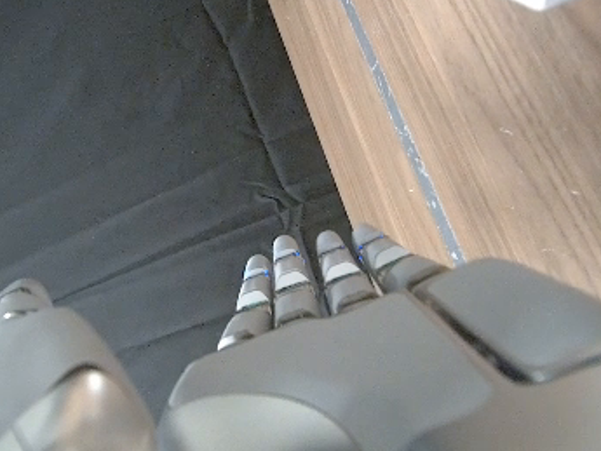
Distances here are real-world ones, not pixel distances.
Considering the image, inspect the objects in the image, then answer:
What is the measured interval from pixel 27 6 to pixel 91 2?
0.14 metres

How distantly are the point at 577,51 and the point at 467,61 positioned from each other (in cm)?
6.7

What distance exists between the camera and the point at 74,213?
581 millimetres

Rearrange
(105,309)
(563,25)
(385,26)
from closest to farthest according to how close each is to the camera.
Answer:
(563,25) → (385,26) → (105,309)

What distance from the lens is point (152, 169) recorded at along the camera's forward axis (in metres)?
0.60

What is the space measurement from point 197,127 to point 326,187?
0.23m

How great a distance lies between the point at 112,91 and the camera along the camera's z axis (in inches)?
24.92

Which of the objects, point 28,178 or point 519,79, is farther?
point 28,178

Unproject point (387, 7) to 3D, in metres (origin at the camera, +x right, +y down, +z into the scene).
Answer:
(0.059, -0.142, 0.288)

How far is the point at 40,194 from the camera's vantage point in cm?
58.9

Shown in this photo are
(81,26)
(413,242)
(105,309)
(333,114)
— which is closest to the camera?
(413,242)

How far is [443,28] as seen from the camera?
0.24 meters

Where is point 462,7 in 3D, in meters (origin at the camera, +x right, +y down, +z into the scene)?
(0.082, -0.104, 0.217)

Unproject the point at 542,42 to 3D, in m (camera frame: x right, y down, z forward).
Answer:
(0.098, -0.070, 0.179)

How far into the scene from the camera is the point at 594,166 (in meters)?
0.18

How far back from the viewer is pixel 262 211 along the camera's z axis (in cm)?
58.2

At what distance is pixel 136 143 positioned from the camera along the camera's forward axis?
609 mm

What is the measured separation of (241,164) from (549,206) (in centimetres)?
45.4

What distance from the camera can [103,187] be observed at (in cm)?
59.1

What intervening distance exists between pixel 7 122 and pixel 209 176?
395 millimetres

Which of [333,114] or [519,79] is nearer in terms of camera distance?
[519,79]

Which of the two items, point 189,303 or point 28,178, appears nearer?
point 189,303

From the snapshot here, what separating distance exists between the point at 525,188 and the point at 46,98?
73.0 centimetres
